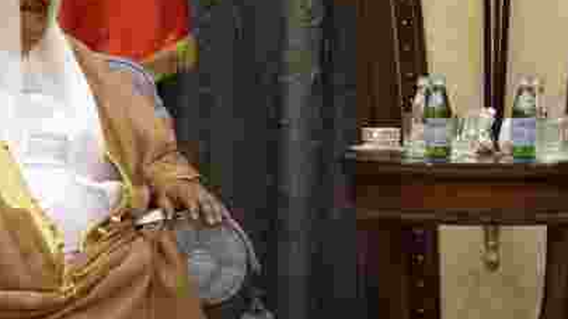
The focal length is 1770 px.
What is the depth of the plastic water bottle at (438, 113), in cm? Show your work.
Edge pixels: (438, 78), (438, 161)
True size ≈ 18.9 cm
Size in pixels = 161 - 78 = 83 px
Depth = focal length · true size / size in pixels = 1770 · 18.9 / 83 = 403.0 cm
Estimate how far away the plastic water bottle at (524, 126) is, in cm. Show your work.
Edge pixels: (527, 80), (520, 161)
True size ≈ 18.3 cm
Size in pixels = √((527 - 520)² + (161 - 80)²) = 81 px
Depth = focal length · true size / size in pixels = 1770 · 18.3 / 81 = 399.9 cm
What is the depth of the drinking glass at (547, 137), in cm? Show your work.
Edge pixels: (549, 116), (549, 162)
True size ≈ 10.5 cm
Size in pixels = 162 - 116 = 46 px
Depth = focal length · true size / size in pixels = 1770 · 10.5 / 46 = 404.0 cm
